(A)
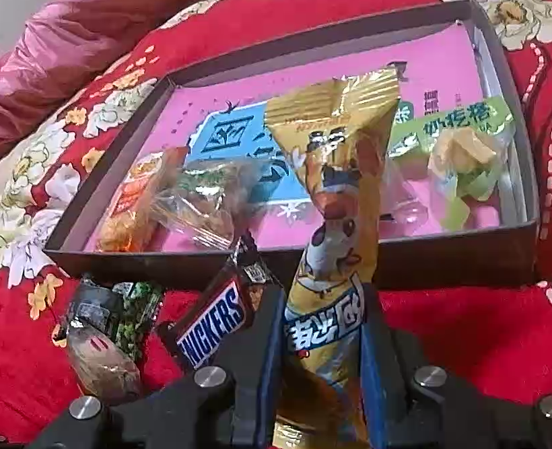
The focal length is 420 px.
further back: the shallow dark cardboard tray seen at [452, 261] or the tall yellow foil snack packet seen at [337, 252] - the shallow dark cardboard tray
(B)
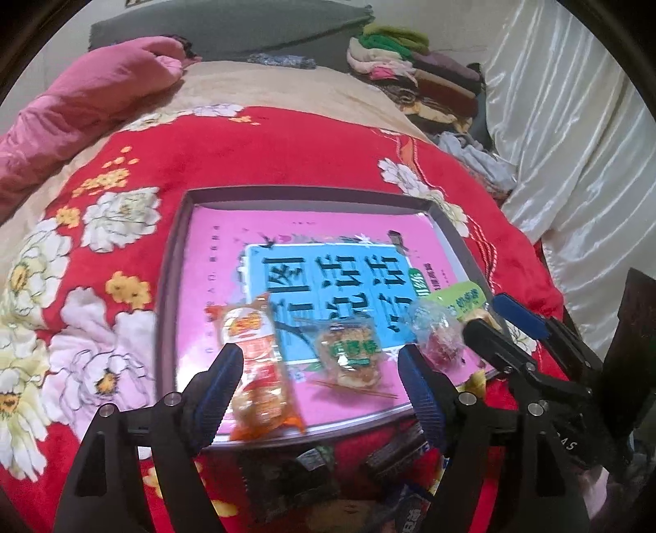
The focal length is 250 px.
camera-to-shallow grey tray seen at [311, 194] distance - 26.4 centimetres
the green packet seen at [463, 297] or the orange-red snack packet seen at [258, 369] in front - the orange-red snack packet
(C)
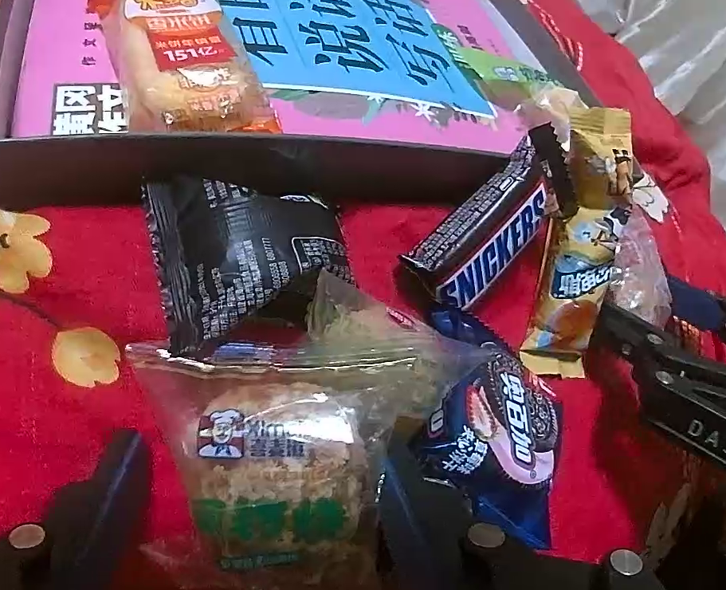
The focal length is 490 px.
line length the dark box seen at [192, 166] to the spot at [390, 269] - 7.2 centimetres
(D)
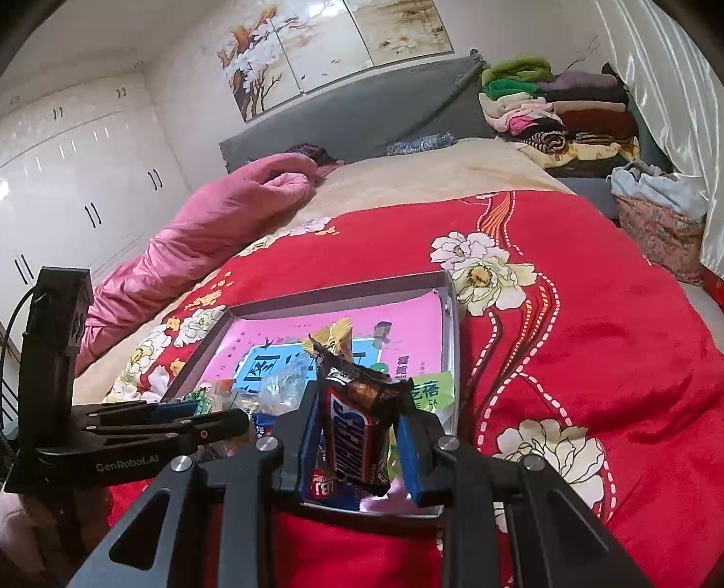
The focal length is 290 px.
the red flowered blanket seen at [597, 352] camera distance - 15.7 centimetres
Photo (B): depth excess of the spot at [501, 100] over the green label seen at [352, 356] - 88.5 centimetres
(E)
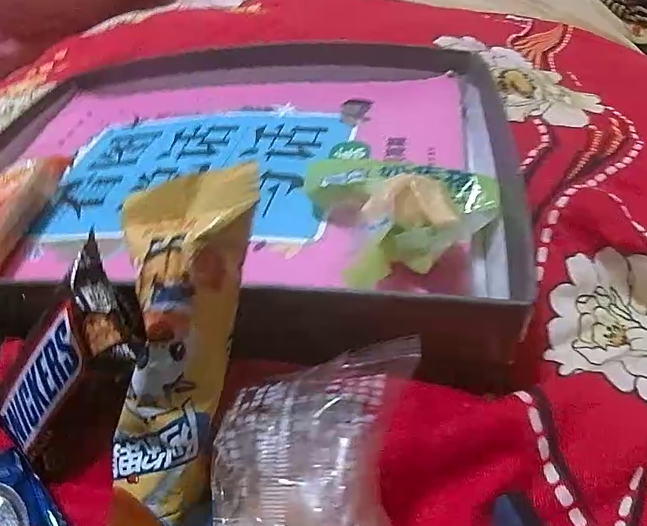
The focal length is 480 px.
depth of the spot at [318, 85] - 29.9 centimetres
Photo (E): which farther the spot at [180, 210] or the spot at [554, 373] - the spot at [554, 373]
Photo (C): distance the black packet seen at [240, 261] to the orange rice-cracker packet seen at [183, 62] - 7.5 centimetres
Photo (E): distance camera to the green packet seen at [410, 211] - 14.7 centimetres
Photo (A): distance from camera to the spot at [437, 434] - 6.6 centimetres
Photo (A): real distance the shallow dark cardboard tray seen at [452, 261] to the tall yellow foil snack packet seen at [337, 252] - 7.5 centimetres
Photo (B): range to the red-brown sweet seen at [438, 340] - 17.7 centimetres
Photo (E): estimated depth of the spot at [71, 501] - 12.1 centimetres
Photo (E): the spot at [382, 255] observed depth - 14.1 centimetres
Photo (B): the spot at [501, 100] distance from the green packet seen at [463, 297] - 181.3 centimetres
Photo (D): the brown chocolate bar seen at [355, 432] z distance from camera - 10.0 centimetres
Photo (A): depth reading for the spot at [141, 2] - 74.4 centimetres
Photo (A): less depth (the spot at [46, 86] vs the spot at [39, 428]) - the spot at [39, 428]
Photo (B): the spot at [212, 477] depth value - 11.0 centimetres
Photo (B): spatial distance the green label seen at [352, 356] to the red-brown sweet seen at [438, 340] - 7.2 centimetres
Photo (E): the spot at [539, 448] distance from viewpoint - 10.6 centimetres
